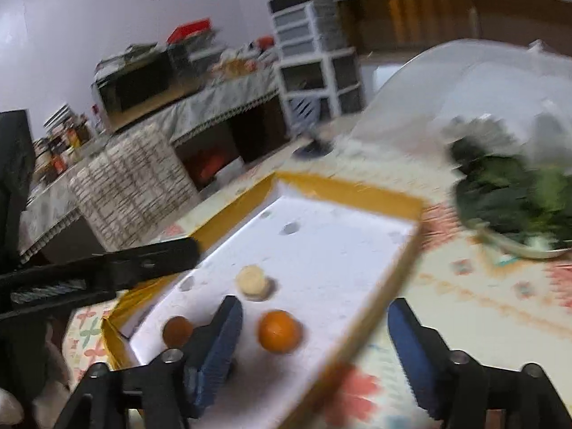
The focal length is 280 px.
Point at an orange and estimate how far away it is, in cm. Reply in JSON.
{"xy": [279, 331], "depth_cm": 20.3}
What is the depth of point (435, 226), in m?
0.297
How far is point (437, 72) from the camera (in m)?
0.392
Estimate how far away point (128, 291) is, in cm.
25.4
